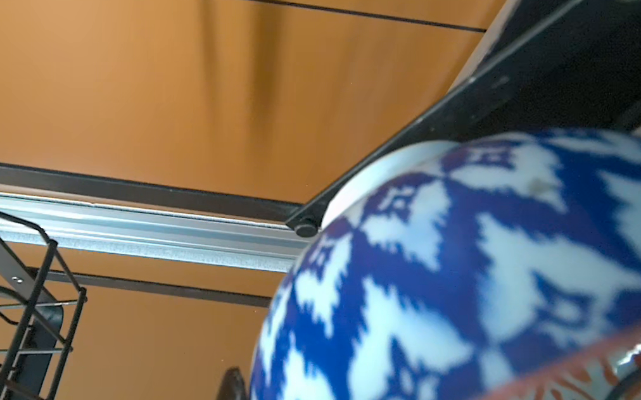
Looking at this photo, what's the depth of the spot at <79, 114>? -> It's about 35.8 cm away.
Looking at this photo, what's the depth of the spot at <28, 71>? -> It's about 31.0 cm away.
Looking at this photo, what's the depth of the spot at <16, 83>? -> It's about 32.2 cm away.
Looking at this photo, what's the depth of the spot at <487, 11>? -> It's about 27.3 cm away.
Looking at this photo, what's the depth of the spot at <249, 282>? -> It's about 54.8 cm away.
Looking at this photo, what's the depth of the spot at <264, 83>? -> It's about 32.6 cm away.
